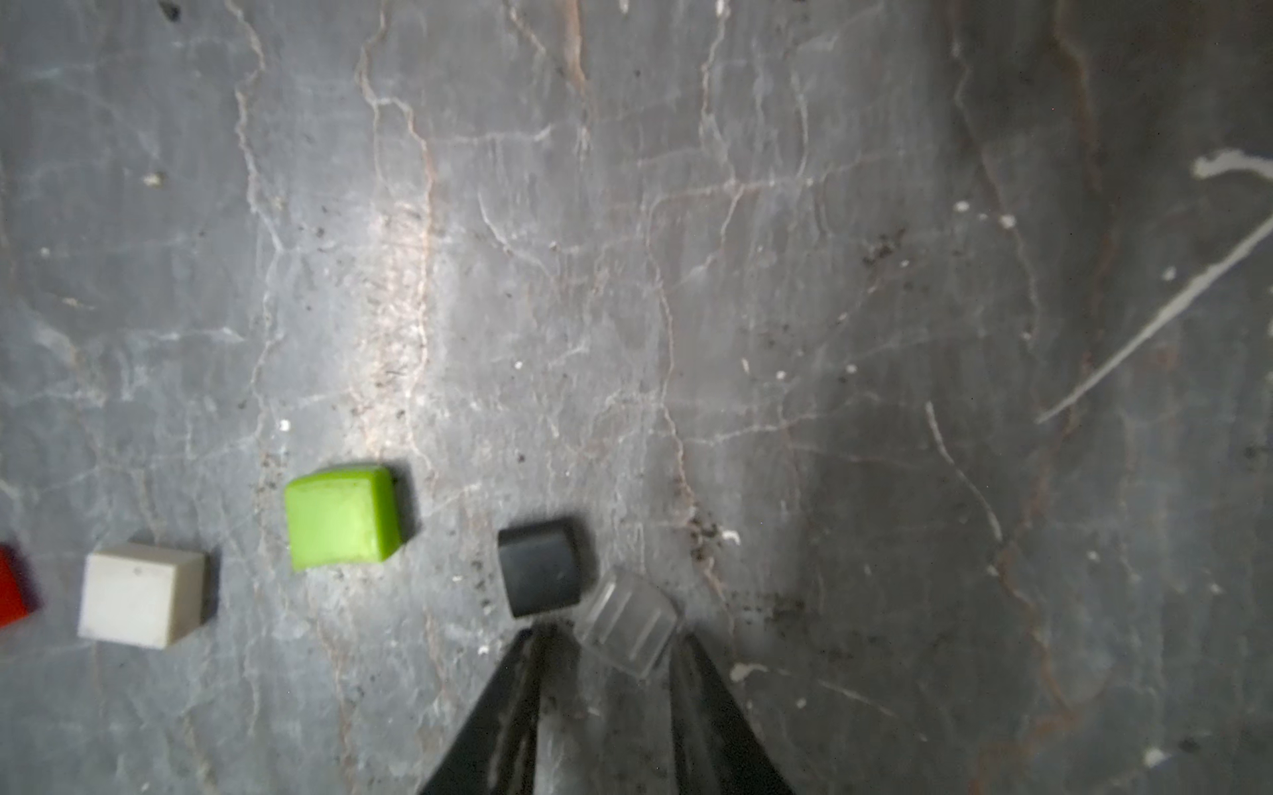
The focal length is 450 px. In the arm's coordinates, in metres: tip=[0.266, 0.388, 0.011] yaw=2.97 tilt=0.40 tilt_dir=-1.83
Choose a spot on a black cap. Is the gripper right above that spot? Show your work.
Black cap: at (541, 568)
Going straight down, the gripper lands at: (617, 646)
Gap right in the image ≈ -0.016 m
Gap up in the image ≈ 0.018 m
Image right, in the arm's axes = (cos(yaw), sin(yaw)) = (cos(2.97), sin(2.97)) = (-0.985, 0.171)
Image up, in the arm's axes = (-sin(yaw), cos(yaw)) = (-0.171, -0.985)
Move = gap right * image right + gap up * image up = -0.016 * (-0.985, 0.171) + 0.018 * (-0.171, -0.985) = (0.013, -0.020) m
Goal = tip + move = (0.266, 0.388) + (0.013, -0.020) = (0.279, 0.368) m
Length of the move = sqrt(0.013^2 + (-0.020)^2) = 0.024 m
Lined up (within 0.02 m)? 0.024 >= 0.02, so no
